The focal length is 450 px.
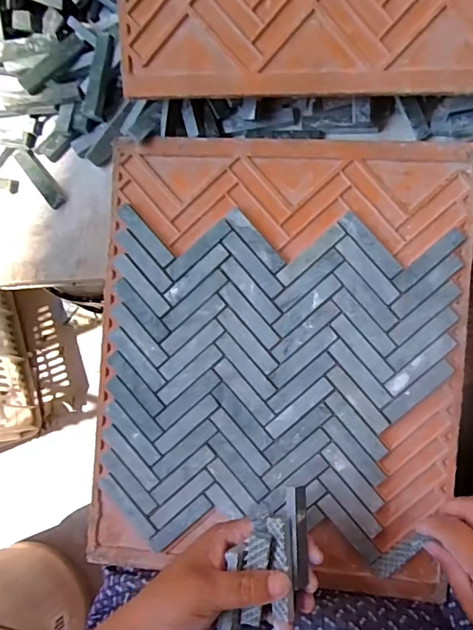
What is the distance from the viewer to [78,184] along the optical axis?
1.428ft

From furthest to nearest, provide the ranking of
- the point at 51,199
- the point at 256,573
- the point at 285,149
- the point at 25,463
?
the point at 25,463 → the point at 51,199 → the point at 285,149 → the point at 256,573

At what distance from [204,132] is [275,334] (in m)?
0.182

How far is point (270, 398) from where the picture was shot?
370 mm

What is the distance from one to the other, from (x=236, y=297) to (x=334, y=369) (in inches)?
4.01

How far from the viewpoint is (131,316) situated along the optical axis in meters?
0.400

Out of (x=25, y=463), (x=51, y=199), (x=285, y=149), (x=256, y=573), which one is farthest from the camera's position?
(x=25, y=463)

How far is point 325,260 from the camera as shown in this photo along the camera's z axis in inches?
14.58

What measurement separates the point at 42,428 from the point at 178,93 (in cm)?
75.3

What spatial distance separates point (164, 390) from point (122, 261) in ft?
0.381

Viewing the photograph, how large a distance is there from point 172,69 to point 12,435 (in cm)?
75.3

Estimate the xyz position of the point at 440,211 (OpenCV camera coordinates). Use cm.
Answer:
(16.4, -8.1, 35.8)

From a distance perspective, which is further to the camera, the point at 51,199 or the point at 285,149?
the point at 51,199

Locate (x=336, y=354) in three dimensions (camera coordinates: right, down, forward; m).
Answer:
(0.083, 0.034, 0.359)

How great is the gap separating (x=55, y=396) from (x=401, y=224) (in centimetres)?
79.1

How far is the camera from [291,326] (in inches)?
14.63

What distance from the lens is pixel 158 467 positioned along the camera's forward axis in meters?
0.383

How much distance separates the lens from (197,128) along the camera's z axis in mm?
408

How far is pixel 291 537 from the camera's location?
0.886ft

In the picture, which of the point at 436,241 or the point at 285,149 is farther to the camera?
the point at 285,149

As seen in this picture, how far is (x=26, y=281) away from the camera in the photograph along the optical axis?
0.434 meters

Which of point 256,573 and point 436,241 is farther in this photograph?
point 436,241

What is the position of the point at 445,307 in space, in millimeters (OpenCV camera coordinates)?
(165, -5, 342)
